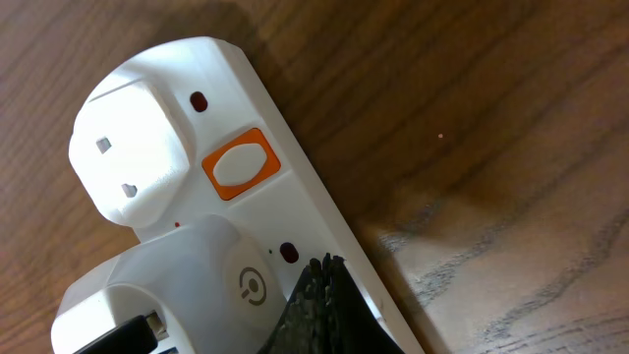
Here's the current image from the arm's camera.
> Straight-line distance, point (447, 293) to point (185, 154)? Report lengths in centimeters.
9.9 cm
> At what distance from the camera does point (476, 188) appear? Report lengths in centimeters.
10.0 cm
> distance from point (476, 188) to point (91, 129)? Report lengths in centimeters.
13.0 cm
> Pick the farther one: point (91, 129) or point (589, 64).
point (91, 129)
